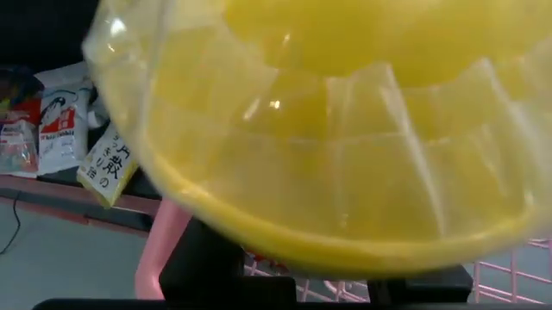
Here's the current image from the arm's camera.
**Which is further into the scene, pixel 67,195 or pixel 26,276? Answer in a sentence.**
Pixel 26,276 is more distant.

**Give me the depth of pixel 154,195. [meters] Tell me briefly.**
Depth: 0.458 m.

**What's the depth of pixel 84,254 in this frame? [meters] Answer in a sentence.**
Pixel 84,254 sits about 1.087 m away.

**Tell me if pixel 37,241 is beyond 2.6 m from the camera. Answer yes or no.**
no

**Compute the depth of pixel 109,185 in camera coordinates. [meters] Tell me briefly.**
Somewhere near 0.457 m.

